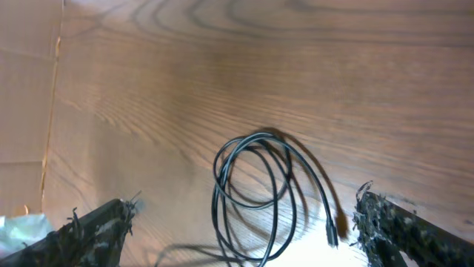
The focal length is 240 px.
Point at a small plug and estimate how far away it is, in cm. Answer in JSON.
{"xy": [331, 231], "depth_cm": 25.6}
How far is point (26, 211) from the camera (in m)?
0.914
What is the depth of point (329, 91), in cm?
26.5
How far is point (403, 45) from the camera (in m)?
0.223
